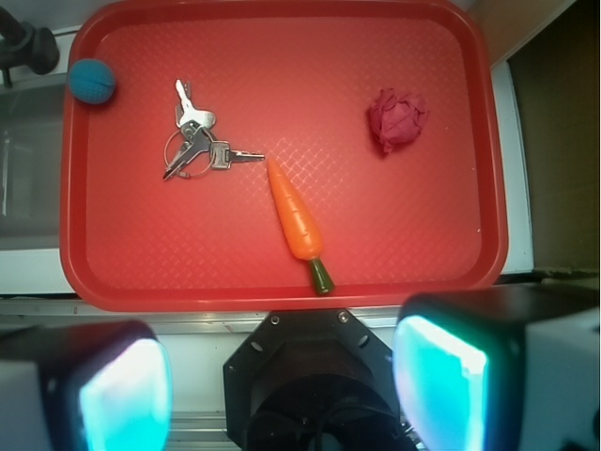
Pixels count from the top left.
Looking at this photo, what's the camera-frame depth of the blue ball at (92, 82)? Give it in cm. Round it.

approximately 27 cm

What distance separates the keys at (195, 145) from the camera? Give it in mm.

approximately 289 mm

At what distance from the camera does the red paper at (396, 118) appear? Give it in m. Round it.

approximately 0.28 m

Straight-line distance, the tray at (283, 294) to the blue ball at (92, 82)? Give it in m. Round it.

approximately 0.26 m

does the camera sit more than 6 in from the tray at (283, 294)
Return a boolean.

true

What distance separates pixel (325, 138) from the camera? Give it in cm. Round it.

approximately 30 cm

